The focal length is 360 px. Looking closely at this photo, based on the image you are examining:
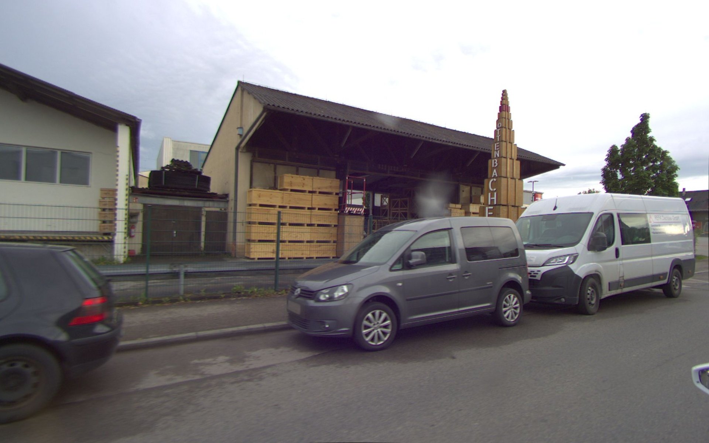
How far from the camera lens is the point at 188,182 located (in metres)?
16.4

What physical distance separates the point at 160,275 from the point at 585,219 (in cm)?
857

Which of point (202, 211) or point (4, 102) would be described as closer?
point (4, 102)

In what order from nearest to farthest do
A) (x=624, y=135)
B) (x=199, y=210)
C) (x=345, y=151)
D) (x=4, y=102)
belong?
(x=4, y=102)
(x=199, y=210)
(x=345, y=151)
(x=624, y=135)

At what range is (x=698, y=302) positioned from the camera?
7935 millimetres

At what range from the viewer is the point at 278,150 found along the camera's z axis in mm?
16537

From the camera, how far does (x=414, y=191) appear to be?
32.9 meters

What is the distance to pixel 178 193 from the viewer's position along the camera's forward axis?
17.4m

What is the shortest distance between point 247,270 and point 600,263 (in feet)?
24.4

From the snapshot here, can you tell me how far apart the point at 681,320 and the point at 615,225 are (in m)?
2.15

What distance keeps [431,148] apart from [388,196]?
9186 mm

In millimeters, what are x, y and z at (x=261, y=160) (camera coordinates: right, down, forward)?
(-4220, -2724, 16073)

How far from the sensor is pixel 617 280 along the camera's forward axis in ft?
25.5

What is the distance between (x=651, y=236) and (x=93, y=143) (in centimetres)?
1823

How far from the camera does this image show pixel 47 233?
457 inches

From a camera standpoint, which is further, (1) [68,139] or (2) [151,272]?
(1) [68,139]

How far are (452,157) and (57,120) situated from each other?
63.5 ft

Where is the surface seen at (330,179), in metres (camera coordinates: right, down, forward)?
(-1.25, -1.98, 16.84)

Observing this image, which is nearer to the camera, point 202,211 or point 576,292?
point 576,292

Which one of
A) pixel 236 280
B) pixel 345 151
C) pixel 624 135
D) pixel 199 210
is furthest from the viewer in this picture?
pixel 624 135

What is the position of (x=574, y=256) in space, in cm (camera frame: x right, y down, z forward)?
(423, 60, 706)

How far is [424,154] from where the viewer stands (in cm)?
1871

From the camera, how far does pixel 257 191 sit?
15111mm
